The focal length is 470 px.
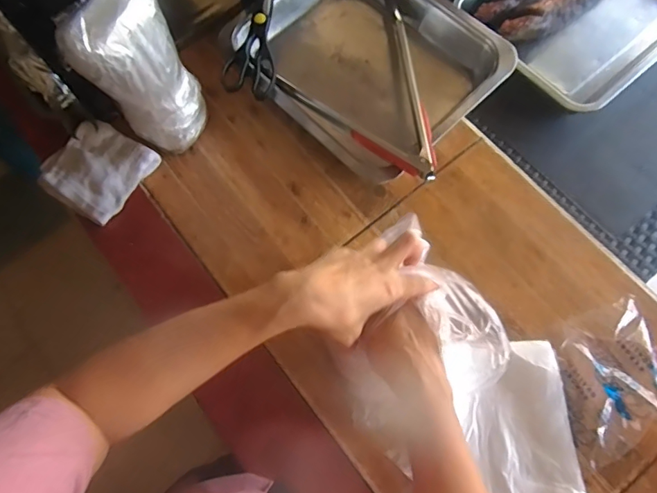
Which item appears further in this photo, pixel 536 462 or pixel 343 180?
pixel 343 180

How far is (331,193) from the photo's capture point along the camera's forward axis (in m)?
0.62

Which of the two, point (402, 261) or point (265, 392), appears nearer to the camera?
point (402, 261)

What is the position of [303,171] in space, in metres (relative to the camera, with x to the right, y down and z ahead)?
(-0.035, -0.101, 0.628)

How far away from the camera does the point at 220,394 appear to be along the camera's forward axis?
1.707 feet

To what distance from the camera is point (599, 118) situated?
727mm

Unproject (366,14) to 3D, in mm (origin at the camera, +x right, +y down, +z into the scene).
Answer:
(58, -352, 713)

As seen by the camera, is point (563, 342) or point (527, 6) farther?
point (527, 6)

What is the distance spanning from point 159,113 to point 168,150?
8.4 cm

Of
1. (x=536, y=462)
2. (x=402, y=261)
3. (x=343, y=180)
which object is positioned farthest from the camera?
(x=343, y=180)

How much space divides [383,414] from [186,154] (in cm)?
42.5

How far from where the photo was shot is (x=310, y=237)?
1.976 feet

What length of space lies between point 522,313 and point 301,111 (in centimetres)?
37.7

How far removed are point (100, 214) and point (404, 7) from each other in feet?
1.72

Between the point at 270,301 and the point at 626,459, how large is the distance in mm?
433

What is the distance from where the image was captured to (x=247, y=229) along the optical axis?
1.985ft

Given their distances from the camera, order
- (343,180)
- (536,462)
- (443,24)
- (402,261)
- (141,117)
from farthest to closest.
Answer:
(443,24) > (343,180) > (141,117) > (536,462) > (402,261)

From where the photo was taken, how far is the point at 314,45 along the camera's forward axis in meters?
0.69

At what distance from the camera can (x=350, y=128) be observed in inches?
23.36

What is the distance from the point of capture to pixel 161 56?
0.51m

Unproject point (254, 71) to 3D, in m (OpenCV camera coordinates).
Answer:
(-0.099, -0.231, 0.616)

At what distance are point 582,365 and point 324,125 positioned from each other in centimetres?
42.2

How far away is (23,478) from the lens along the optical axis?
0.887 ft
